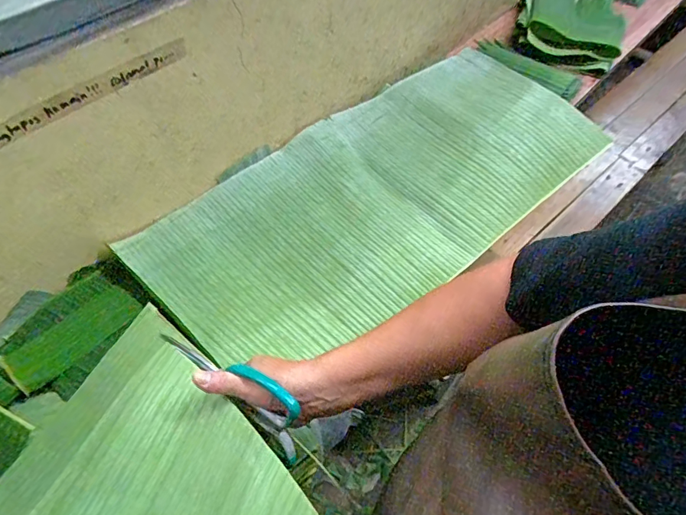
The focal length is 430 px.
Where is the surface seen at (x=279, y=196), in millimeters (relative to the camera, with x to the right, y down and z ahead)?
(-106, -101, 717)

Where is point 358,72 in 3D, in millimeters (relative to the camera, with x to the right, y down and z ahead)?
(28, -347, 809)

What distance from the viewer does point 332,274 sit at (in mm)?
664

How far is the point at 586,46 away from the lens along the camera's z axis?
955mm

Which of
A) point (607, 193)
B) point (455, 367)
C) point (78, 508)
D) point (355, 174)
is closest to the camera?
point (455, 367)

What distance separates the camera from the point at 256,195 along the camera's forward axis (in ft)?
2.347

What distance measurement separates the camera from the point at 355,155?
788 mm

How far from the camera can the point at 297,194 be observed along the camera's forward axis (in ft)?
2.377

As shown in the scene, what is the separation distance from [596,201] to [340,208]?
2.795 ft

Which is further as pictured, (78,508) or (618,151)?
(618,151)

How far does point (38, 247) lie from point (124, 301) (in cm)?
12.2

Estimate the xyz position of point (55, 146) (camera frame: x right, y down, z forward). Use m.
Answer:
(-0.324, -0.125, 0.485)

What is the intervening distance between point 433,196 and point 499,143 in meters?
0.177

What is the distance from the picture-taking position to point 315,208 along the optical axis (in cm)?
71.8

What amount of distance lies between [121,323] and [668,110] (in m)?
1.847

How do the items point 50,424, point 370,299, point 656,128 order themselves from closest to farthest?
point 50,424
point 370,299
point 656,128

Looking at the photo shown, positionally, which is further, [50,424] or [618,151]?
[618,151]

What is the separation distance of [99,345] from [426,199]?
55.1cm

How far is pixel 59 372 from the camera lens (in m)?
0.536

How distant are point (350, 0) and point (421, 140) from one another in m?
0.268

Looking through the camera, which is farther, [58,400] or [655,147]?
[655,147]

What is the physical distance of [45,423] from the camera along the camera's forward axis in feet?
1.644

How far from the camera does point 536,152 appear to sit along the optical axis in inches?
31.64
